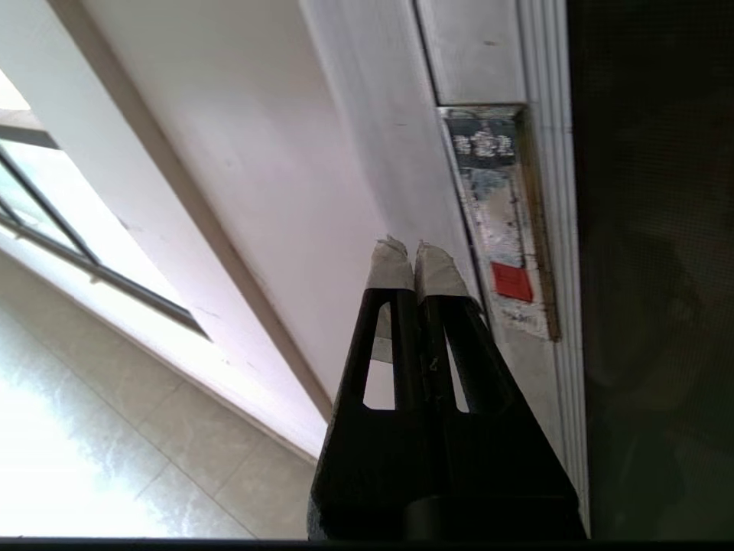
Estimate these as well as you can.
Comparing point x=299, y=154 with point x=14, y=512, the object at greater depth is point x=14, y=512.
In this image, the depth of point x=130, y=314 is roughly 210 cm.
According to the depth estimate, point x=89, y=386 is 242 cm from the camera.
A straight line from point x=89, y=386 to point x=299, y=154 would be 236 cm long.
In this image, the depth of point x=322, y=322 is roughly 88 cm.
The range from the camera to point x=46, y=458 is 216 cm.
